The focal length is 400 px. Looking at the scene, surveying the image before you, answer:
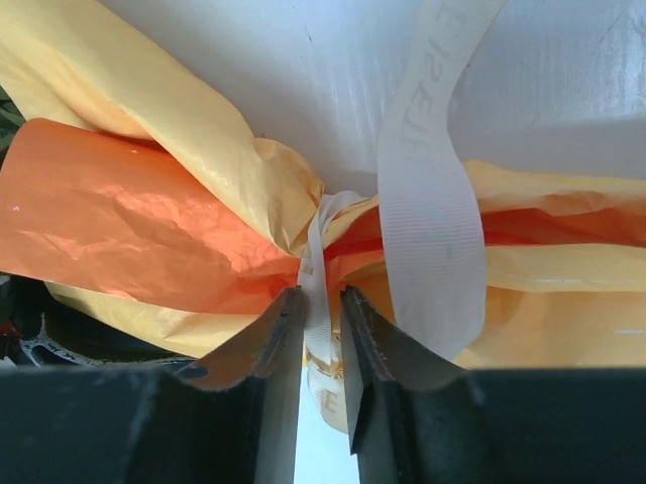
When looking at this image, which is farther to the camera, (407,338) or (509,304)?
(509,304)

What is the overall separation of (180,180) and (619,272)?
0.148 meters

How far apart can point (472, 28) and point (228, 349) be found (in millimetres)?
127

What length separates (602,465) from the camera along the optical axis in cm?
2.9

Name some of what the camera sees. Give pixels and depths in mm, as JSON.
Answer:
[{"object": "cream ribbon", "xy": [429, 202], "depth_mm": 116}]

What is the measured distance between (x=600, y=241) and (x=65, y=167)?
0.592ft

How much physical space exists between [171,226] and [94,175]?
3.3cm

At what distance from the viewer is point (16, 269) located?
13.8cm

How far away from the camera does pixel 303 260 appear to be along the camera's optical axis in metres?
0.145

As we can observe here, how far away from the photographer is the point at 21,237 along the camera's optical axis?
0.450 ft

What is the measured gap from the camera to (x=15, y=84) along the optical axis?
0.161m

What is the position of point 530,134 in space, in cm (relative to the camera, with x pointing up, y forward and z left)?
(4.0, 13.7, -7.2)

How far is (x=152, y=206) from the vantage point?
0.486ft

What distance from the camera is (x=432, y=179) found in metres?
0.117

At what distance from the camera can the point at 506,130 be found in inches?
5.53

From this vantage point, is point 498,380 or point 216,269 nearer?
point 498,380

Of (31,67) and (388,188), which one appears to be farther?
(31,67)

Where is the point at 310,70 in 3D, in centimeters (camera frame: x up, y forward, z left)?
(7.5, 16.5, 0.6)
